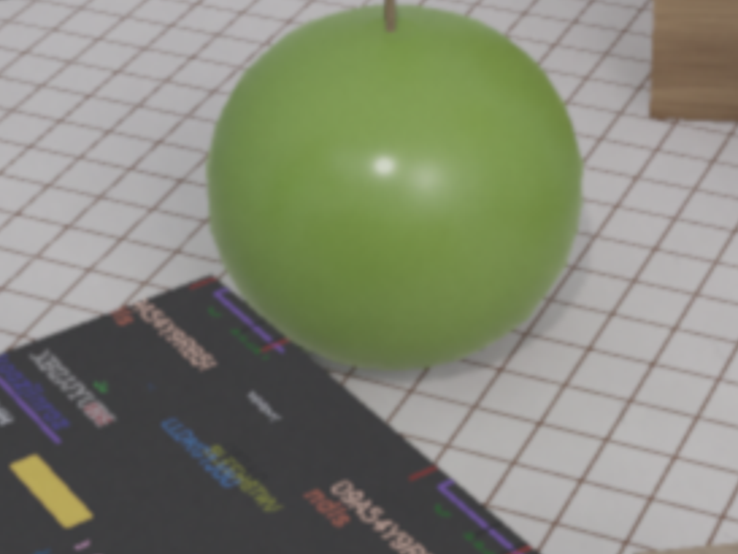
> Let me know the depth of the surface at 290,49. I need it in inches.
~19.8 inches.
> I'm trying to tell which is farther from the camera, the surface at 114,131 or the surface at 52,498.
The surface at 114,131.
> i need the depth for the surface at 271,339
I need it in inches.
~15.9 inches.
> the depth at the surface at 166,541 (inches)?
~14.1 inches.
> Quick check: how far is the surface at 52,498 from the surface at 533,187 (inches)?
~6.2 inches.
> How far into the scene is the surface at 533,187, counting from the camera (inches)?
~19.3 inches.
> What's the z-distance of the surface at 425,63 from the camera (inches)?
~19.3 inches.
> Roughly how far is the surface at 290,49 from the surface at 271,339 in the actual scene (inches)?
~4.5 inches.
